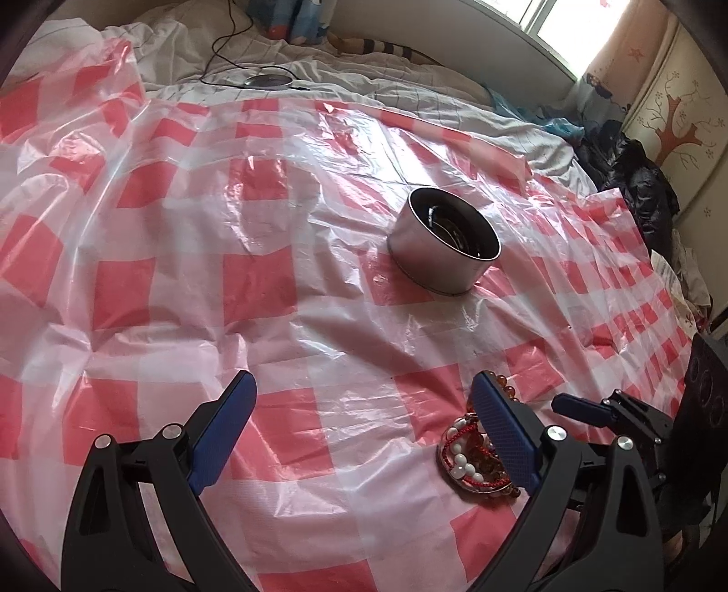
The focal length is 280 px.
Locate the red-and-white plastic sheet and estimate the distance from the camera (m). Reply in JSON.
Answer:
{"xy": [182, 273], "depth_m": 0.171}

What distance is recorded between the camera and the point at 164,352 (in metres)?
0.143

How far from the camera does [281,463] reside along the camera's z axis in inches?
4.91

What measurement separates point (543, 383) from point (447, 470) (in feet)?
0.427

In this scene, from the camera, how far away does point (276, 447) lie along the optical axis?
13.1cm

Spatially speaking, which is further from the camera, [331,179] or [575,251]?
[575,251]

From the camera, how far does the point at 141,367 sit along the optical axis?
0.409 feet

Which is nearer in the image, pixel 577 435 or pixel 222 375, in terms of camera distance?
pixel 222 375

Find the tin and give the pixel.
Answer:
(444, 242)

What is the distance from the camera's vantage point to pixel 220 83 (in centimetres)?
39.2

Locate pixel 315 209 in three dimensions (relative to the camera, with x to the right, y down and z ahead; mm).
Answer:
(-40, -76, 233)

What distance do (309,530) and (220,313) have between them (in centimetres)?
14.6

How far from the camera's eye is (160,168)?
198 mm

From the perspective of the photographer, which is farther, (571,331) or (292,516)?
(571,331)

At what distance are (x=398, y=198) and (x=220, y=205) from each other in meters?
0.193

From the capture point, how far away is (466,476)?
148 mm

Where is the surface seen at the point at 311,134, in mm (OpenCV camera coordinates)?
(-65, -211, 319)

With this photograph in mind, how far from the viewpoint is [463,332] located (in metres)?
0.219

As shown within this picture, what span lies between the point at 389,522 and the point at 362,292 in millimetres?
157
